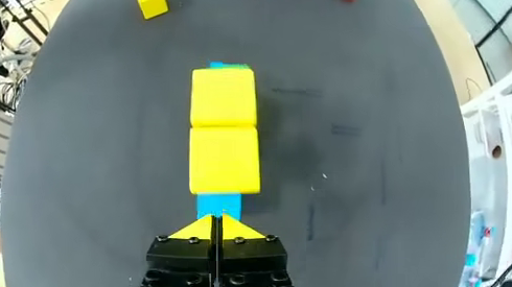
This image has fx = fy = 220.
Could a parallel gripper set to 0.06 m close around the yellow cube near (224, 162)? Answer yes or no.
yes
